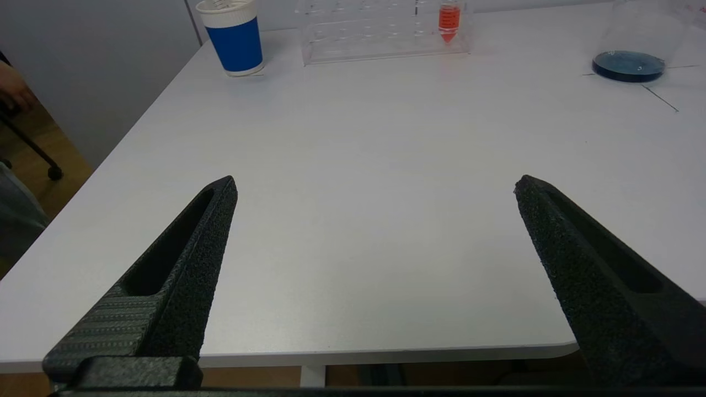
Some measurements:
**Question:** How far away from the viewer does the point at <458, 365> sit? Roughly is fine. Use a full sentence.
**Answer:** By my estimate, the point at <458, 365> is 227 mm from the camera.

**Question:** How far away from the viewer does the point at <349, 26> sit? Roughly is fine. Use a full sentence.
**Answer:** By my estimate, the point at <349, 26> is 549 mm from the camera.

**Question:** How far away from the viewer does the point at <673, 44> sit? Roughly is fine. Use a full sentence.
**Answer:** By my estimate, the point at <673, 44> is 403 mm from the camera.

